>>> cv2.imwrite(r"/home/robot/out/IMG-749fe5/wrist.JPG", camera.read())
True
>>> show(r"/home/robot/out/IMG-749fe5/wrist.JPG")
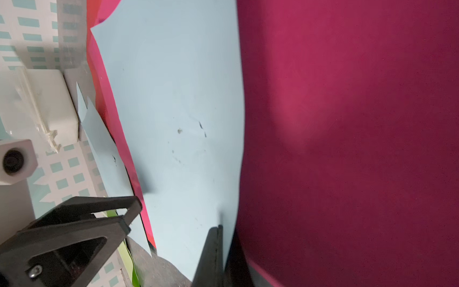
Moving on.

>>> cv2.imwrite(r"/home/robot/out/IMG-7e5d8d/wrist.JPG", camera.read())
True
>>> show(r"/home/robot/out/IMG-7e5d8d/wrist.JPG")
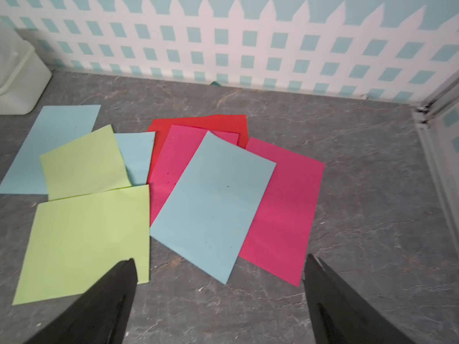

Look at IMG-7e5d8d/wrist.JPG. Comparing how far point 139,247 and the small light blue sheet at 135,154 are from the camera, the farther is the small light blue sheet at 135,154.
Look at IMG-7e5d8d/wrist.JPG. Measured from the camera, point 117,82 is 475 mm away.
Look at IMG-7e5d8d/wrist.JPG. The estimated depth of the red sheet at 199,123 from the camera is 422 mm.
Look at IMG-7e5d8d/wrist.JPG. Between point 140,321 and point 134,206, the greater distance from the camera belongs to point 134,206.
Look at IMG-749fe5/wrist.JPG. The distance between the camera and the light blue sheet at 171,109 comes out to 99 mm.
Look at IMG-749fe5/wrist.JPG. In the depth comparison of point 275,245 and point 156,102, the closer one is point 275,245.
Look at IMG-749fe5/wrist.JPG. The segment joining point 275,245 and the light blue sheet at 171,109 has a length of 80 mm.
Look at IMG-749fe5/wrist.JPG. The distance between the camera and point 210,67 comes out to 69 mm.
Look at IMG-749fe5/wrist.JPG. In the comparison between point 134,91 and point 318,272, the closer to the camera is point 318,272.
